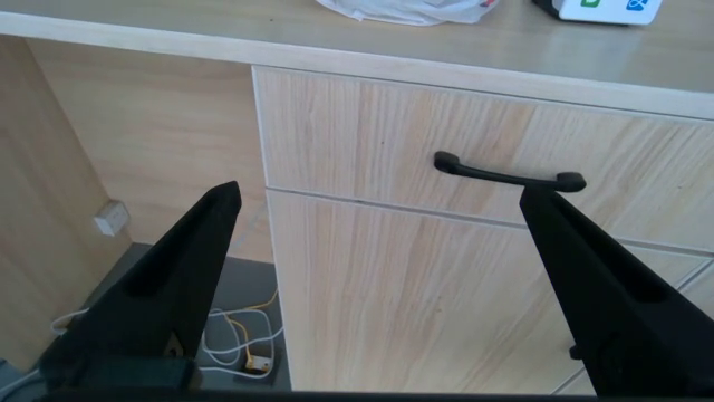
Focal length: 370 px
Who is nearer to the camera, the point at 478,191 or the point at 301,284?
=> The point at 478,191.
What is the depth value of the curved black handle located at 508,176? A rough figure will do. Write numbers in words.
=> Thirty-one centimetres.
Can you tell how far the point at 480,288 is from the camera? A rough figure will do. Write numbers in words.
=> Forty-four centimetres.
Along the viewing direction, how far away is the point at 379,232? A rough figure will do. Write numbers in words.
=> Forty centimetres.
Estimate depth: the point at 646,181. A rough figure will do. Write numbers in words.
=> Thirty-one centimetres.
